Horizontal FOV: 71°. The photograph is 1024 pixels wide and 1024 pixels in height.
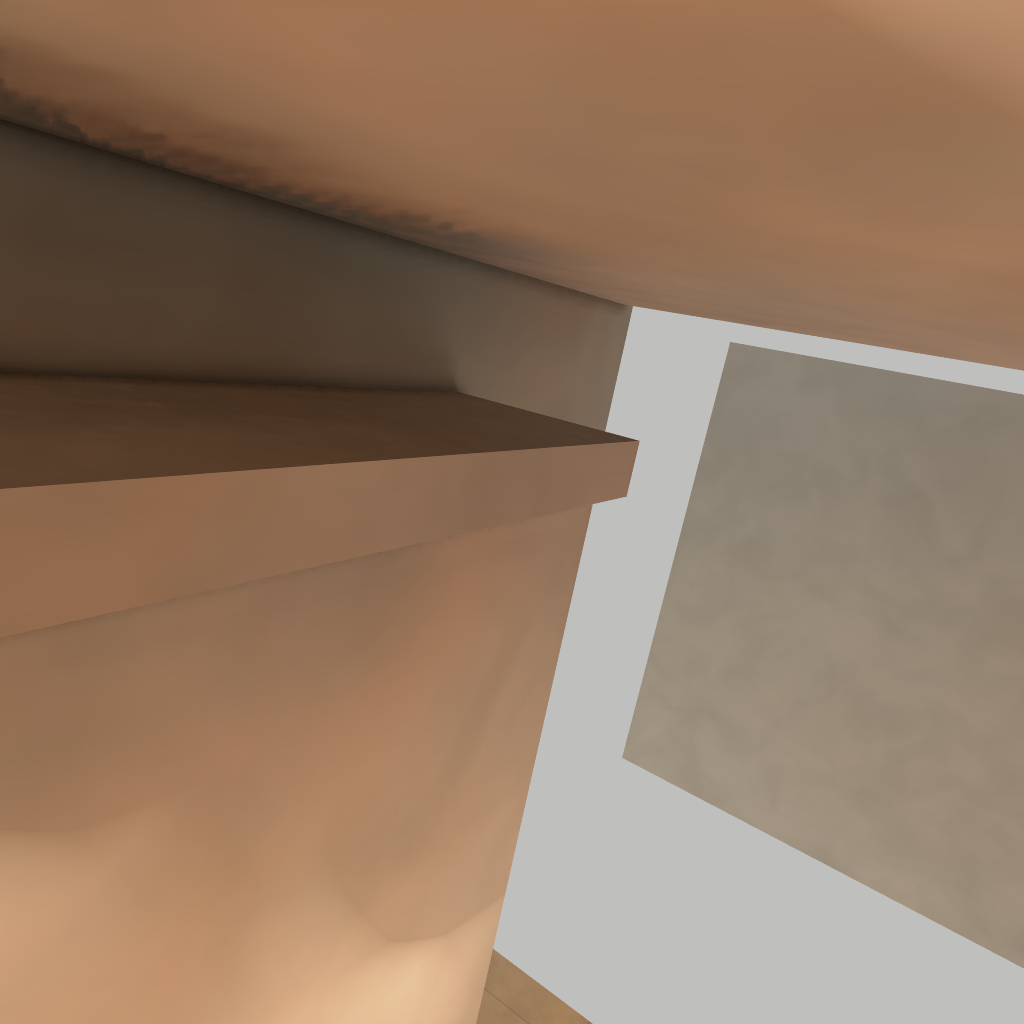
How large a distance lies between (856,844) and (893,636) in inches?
52.71

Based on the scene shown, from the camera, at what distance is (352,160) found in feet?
1.825

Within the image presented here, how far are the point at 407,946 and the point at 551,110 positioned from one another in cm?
128.3

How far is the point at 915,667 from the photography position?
4.086 meters

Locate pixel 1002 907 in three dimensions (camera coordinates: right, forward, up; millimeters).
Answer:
(2726, 3981, -2198)

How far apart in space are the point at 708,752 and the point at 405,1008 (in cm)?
394.9

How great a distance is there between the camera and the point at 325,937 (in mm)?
991

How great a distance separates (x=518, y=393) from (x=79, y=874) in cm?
120.3

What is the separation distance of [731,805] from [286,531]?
488.5cm

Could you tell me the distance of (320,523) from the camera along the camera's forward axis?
26.18 inches

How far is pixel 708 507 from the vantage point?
465.0 centimetres

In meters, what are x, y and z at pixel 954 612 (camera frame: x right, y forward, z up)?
(2.440, 3.949, -0.554)

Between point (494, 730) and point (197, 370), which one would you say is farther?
point (494, 730)

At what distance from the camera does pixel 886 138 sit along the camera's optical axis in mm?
281

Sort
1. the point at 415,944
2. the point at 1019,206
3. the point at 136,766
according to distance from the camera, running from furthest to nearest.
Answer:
the point at 415,944 → the point at 136,766 → the point at 1019,206

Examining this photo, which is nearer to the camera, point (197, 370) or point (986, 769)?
point (197, 370)

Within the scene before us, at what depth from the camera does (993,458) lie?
3771 millimetres

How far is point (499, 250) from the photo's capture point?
1061 mm

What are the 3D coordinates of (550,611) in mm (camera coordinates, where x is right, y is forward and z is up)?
(69, 1277, -177)

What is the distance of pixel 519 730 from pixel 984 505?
356.2cm

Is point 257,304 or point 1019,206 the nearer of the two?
point 1019,206

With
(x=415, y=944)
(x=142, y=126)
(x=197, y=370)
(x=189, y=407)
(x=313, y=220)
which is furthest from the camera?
(x=415, y=944)

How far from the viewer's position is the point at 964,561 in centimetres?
389.5
